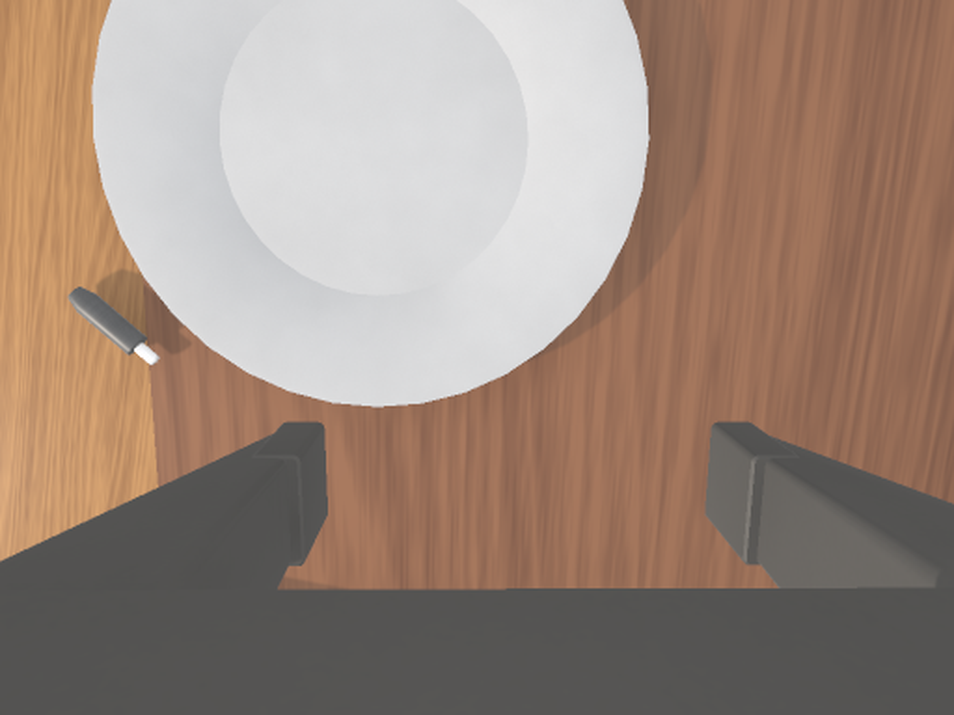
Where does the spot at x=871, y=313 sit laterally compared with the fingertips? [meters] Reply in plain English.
0.179m to the right, roughly.

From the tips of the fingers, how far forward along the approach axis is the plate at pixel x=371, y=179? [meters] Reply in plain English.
The plate at pixel x=371, y=179: 0.186m.

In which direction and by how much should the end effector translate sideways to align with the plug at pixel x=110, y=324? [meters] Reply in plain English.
About 0.176m to the left.

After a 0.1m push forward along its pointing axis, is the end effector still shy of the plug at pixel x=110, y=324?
yes

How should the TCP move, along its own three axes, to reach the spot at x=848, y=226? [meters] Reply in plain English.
Travel 0.164m to the right, 0.048m up and 0.184m forward.

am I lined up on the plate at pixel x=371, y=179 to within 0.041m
no

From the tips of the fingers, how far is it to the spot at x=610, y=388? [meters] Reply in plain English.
0.199m.

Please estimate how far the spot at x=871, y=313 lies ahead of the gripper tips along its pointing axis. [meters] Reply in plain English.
Approximately 0.184m.

